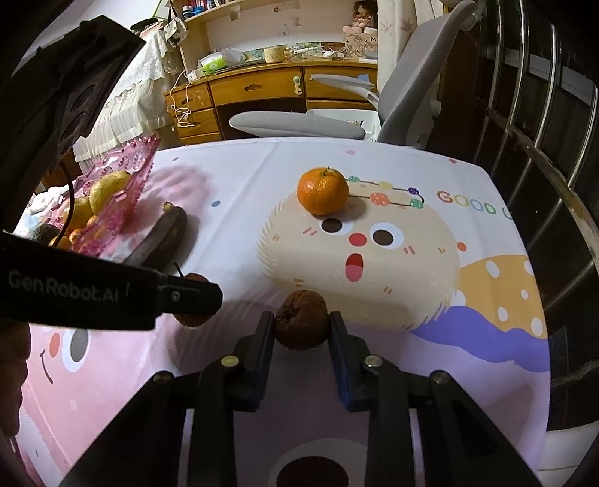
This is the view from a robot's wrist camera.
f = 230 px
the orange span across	0.044 m.
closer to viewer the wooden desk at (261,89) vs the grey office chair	The grey office chair.
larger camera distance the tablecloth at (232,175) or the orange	The tablecloth.
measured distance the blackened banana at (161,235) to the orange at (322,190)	0.146 m.
